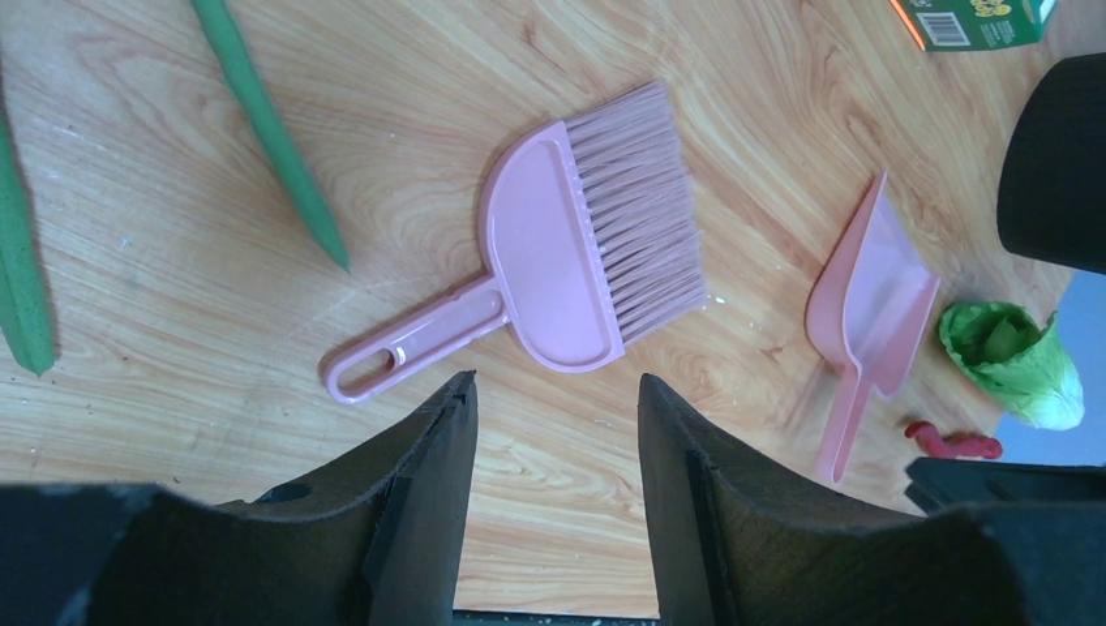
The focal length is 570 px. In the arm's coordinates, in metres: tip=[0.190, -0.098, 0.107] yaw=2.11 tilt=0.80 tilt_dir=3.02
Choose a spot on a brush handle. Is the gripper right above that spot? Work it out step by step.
Brush handle: at (420, 339)
Where the gripper would land: (421, 298)
Offset right in the image ≈ -0.002 m
Offset up in the image ≈ -0.017 m
Image right, in the arm's axes = (cos(yaw), sin(yaw)) = (cos(2.11), sin(2.11)) = (-0.513, 0.858)
Image up, in the arm's axes = (-sin(yaw), cos(yaw)) = (-0.858, -0.513)
Move = offset right * image right + offset up * image up = -0.002 * (-0.513, 0.858) + (-0.017) * (-0.858, -0.513) = (0.016, 0.007) m
New position = tip + move = (0.190, -0.098) + (0.016, 0.007) = (0.206, -0.091) m
Distance to move = sqrt(0.016^2 + 0.007^2) = 0.017 m
Lined up (within 0.02 m)? 0.017 < 0.02, so yes
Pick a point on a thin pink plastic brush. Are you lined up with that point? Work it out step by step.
Thin pink plastic brush: at (588, 231)
Where the gripper would land: (421, 298)
Offset right in the image ≈ 0.078 m
Offset up in the image ≈ 0.025 m
Image right, in the arm's axes = (cos(yaw), sin(yaw)) = (cos(2.11), sin(2.11)) = (-0.513, 0.858)
Image up, in the arm's axes = (-sin(yaw), cos(yaw)) = (-0.858, -0.513)
Move = offset right * image right + offset up * image up = 0.078 * (-0.513, 0.858) + 0.025 * (-0.858, -0.513) = (-0.061, 0.054) m
New position = tip + move = (0.190, -0.098) + (-0.061, 0.054) = (0.129, -0.044) m
Distance to move = sqrt((-0.061)^2 + 0.054^2) = 0.081 m
Lined up (within 0.02 m)? 0.081 >= 0.02, so no
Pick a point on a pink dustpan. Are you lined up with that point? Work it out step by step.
Pink dustpan: at (873, 294)
Where the gripper would land: (421, 298)
Offset right in the image ≈ 0.348 m
Offset up in the image ≈ -0.038 m
Image right, in the arm's axes = (cos(yaw), sin(yaw)) = (cos(2.11), sin(2.11)) = (-0.513, 0.858)
Image up, in the arm's axes = (-sin(yaw), cos(yaw)) = (-0.858, -0.513)
Move = offset right * image right + offset up * image up = 0.348 * (-0.513, 0.858) + (-0.038) * (-0.858, -0.513) = (-0.146, 0.318) m
New position = tip + move = (0.190, -0.098) + (-0.146, 0.318) = (0.044, 0.220) m
Distance to move = sqrt((-0.146)^2 + 0.318^2) = 0.350 m
Lined up (within 0.02 m)? 0.350 >= 0.02, so no
